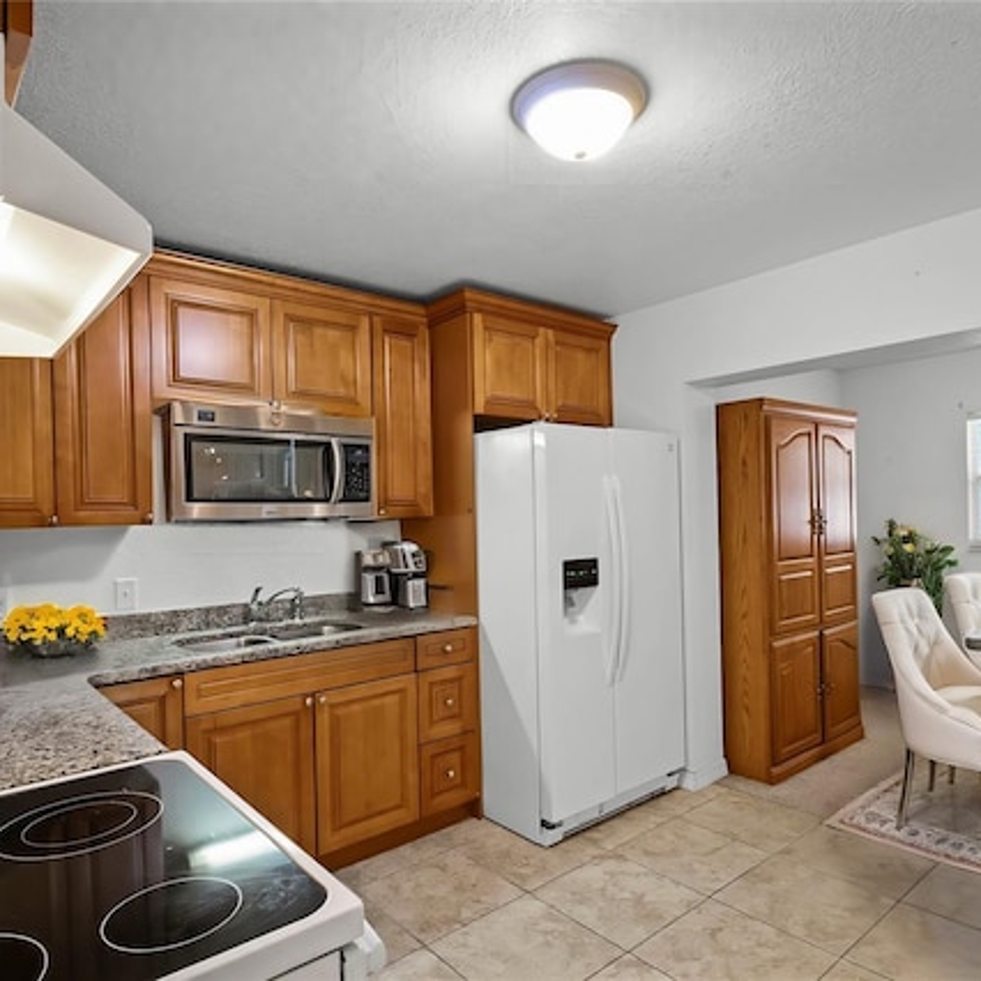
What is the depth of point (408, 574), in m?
3.424
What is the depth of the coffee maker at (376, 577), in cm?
345.3
